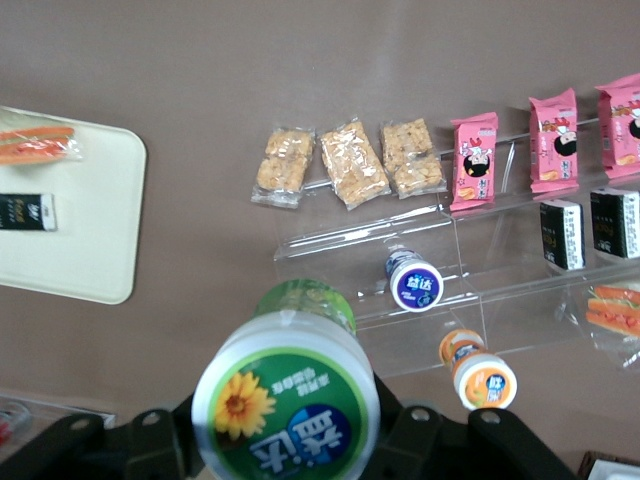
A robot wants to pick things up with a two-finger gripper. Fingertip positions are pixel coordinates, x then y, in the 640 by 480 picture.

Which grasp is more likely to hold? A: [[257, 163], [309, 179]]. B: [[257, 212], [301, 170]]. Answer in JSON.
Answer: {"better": "A", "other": "finger_hits_object"}

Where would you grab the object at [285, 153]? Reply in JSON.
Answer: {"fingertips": [[255, 159], [314, 172]]}

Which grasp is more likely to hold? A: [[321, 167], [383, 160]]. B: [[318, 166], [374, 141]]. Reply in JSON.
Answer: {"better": "B", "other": "blocked"}

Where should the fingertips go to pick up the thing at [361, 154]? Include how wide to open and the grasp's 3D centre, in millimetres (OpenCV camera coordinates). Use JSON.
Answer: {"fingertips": [[322, 180], [379, 150]], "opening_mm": 89, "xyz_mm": [37, -106, 543]}

